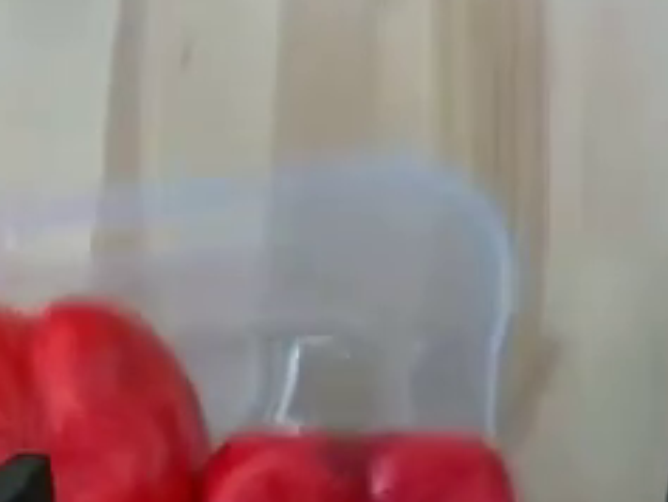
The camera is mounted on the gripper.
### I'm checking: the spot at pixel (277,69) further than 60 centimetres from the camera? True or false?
False

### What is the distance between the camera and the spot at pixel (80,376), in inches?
Approximately 6.7 inches

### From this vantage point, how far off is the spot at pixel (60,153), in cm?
Approximately 25.3 centimetres

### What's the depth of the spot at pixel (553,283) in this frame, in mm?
Approximately 259 millimetres

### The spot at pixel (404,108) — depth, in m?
Approximately 0.268 metres

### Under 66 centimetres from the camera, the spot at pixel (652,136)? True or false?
True

